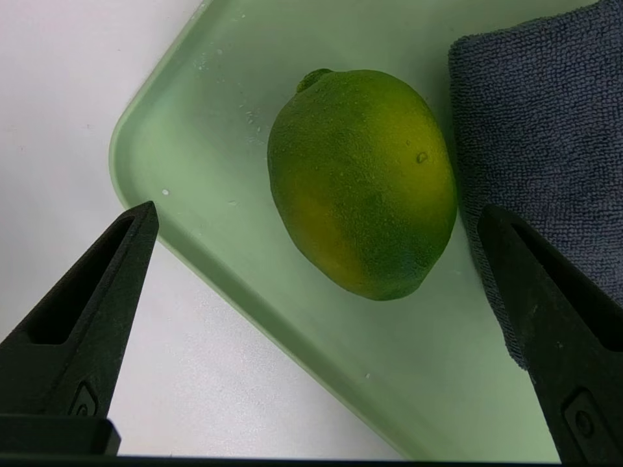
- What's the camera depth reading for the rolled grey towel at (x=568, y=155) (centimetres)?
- About 14.0 cm.
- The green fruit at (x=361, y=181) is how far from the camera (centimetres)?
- 12.6 cm, roughly.
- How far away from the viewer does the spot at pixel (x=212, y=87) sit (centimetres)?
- Maybe 18.5 cm.
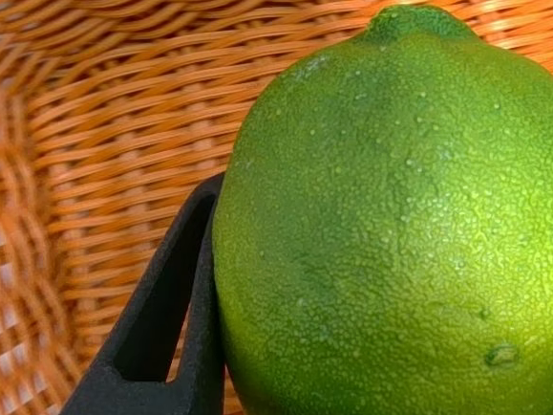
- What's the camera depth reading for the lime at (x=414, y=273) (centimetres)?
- About 7.5 cm.
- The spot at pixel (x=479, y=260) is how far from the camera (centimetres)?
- 7.5 cm, roughly.
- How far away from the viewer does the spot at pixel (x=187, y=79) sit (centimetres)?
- Maybe 19.9 cm.
